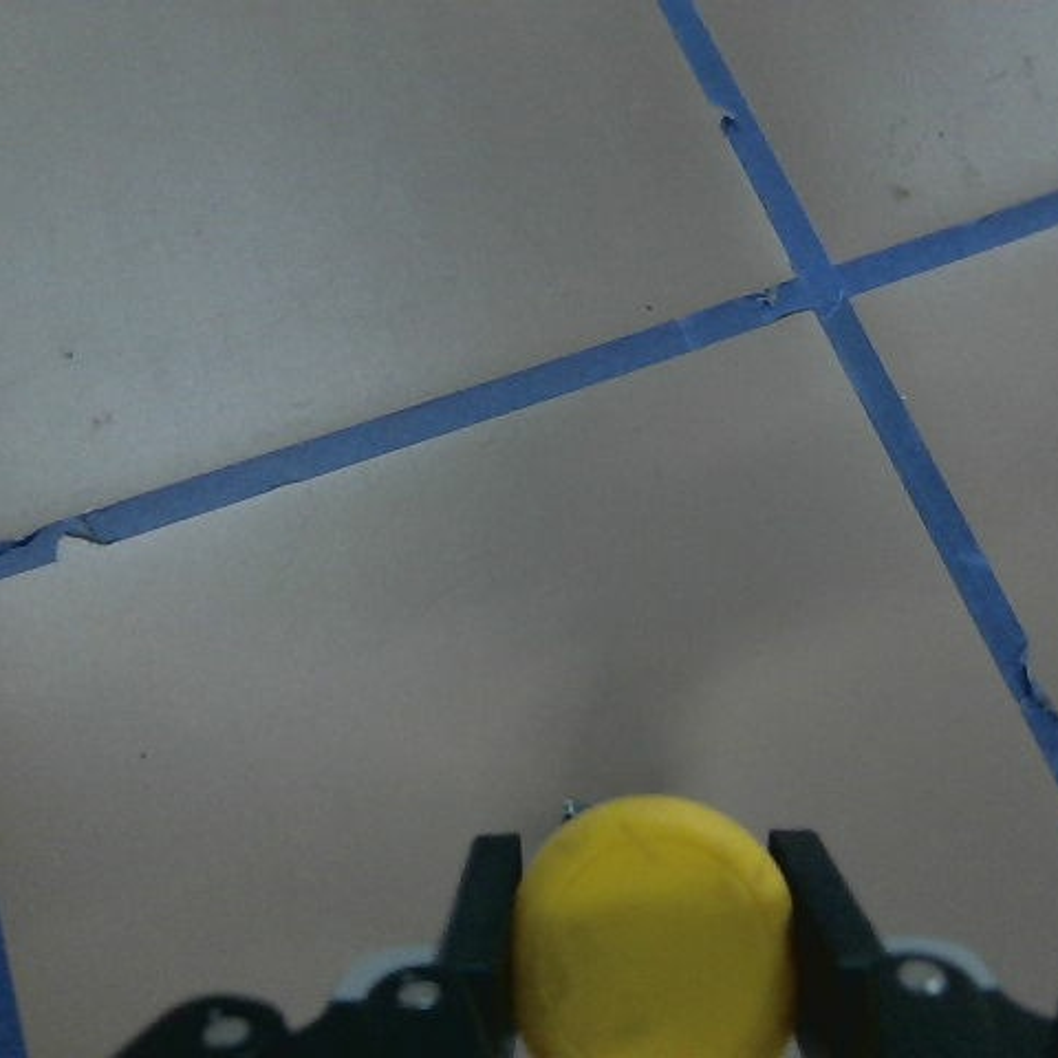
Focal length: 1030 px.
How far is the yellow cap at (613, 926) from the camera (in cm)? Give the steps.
Real size ≈ 3.7 cm
Opposite edges: (514, 926), (787, 926)
Size in the image = 787 - 514 = 273 px
Distance = focal length * real size / size in the image = 1030 * 3.7 / 273 = 14.0 cm
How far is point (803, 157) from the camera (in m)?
0.29
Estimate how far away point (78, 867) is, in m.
0.23
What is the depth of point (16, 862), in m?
0.23
